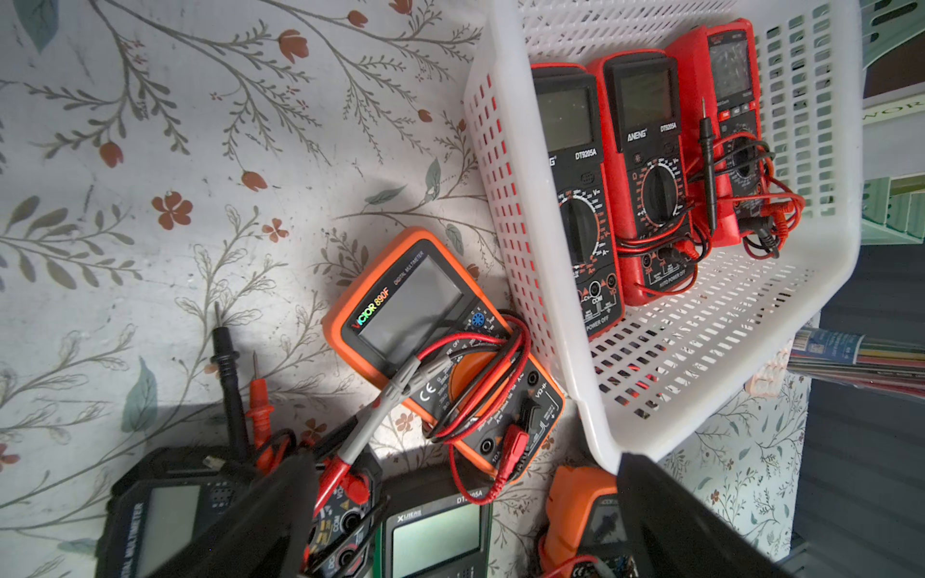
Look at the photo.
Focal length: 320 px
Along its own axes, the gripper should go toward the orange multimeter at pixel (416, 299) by 2.6 cm left and 0.1 cm up.
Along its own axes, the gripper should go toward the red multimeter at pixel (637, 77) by 13.2 cm right and 11.1 cm up.
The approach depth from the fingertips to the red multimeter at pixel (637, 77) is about 22.3 cm.
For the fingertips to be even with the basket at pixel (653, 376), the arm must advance 11.1 cm.
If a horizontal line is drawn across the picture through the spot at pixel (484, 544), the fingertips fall above it.
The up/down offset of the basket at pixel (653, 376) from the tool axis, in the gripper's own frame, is 6.3 cm down.
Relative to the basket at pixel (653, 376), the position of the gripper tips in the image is lower.
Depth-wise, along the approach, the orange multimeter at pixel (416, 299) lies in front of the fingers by 9.6 cm.
